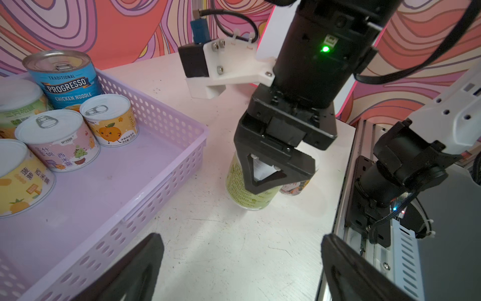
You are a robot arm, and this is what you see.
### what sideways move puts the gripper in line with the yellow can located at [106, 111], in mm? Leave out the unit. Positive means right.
-237

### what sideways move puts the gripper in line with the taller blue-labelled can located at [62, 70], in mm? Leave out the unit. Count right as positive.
-284

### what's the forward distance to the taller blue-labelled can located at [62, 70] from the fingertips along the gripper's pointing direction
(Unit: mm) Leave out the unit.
227

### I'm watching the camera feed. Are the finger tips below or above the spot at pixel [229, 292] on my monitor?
above

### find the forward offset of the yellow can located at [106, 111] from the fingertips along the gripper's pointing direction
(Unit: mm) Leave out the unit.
227

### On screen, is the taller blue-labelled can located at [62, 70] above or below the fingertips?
above

